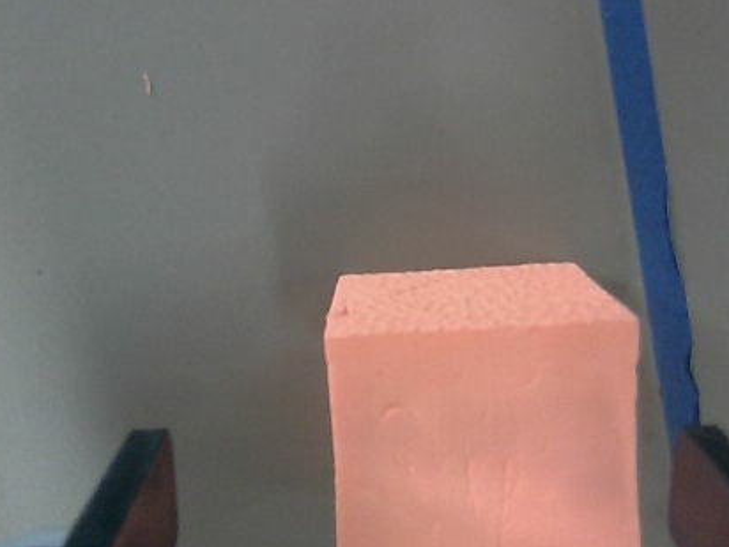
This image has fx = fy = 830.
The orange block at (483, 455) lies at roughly 15.7 centimeters from the camera.
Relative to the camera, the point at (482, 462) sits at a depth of 15.7 centimeters.
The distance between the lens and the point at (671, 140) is 20.3 centimeters.
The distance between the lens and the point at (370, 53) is 20.1 centimeters.
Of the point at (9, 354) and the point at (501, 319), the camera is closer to the point at (501, 319).
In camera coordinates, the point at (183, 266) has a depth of 21.3 centimeters.
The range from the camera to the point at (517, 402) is 15.5 centimeters.
